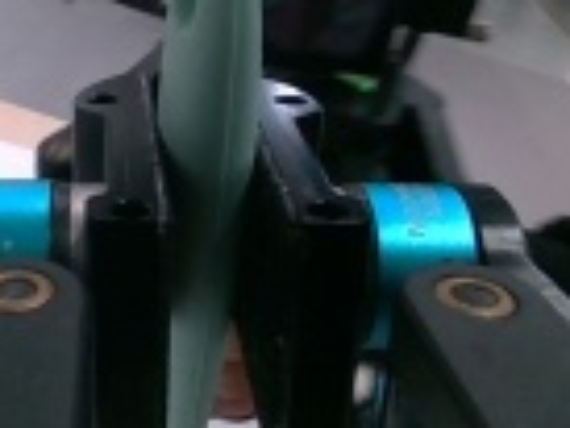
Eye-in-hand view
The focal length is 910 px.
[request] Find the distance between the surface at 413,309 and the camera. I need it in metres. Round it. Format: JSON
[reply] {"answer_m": 0.07}
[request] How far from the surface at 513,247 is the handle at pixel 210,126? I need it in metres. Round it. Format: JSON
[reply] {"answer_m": 0.03}
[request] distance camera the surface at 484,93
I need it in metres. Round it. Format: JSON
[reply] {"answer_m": 3.55}
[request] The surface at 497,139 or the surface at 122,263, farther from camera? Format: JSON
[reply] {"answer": "surface at 497,139"}
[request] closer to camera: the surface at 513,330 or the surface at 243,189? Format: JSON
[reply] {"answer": "surface at 513,330"}
